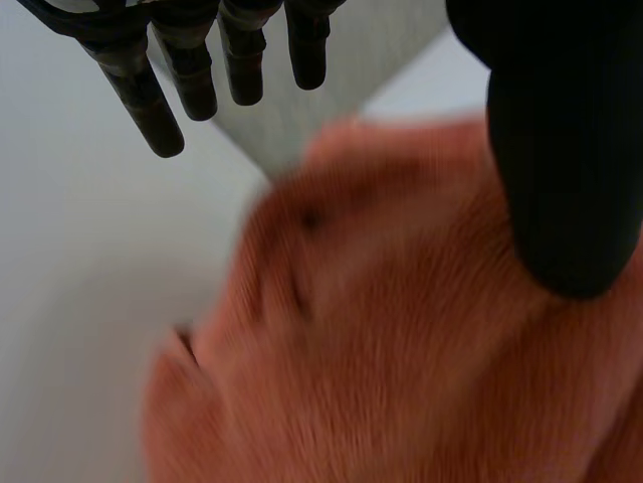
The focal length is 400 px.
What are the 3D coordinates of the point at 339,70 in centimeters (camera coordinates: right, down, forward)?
(2.3, -24.2, 54.7)

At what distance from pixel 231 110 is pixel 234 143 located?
0.045 metres

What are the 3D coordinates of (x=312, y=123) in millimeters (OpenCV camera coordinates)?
(-14, -178, 577)

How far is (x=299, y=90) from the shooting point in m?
0.550

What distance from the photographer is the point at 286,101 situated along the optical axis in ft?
1.826

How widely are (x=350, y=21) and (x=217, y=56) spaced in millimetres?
181

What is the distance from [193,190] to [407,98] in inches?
10.82

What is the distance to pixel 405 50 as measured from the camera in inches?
21.42

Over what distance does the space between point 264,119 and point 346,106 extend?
0.391 ft

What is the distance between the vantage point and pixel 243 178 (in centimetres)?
50.1

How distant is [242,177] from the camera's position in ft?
1.634

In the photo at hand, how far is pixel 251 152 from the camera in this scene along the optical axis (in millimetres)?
585

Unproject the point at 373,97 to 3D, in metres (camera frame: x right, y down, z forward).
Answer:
(0.073, -0.212, 0.566)

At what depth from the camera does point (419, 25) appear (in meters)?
0.531

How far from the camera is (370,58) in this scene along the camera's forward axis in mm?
544

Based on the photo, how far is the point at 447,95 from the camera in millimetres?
408

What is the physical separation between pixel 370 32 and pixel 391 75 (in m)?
0.064
